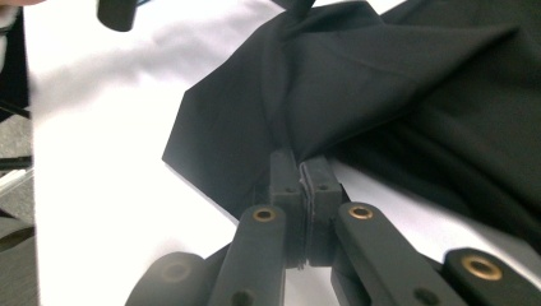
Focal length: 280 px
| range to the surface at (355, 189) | 13.0 cm |
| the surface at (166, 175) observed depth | 16.5 cm |
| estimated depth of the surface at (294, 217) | 8.1 cm |
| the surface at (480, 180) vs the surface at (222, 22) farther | the surface at (222, 22) |
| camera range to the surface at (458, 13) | 17.8 cm |
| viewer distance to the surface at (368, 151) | 13.3 cm |
